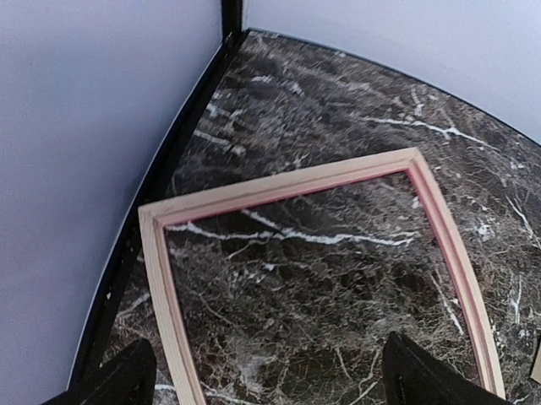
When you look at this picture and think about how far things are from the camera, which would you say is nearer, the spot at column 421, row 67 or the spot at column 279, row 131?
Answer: That would be the spot at column 279, row 131.
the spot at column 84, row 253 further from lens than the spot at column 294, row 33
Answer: no
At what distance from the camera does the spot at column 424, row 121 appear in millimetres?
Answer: Roughly 373 mm from the viewpoint.
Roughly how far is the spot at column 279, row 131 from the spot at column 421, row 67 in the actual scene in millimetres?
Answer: They're about 300 mm apart.
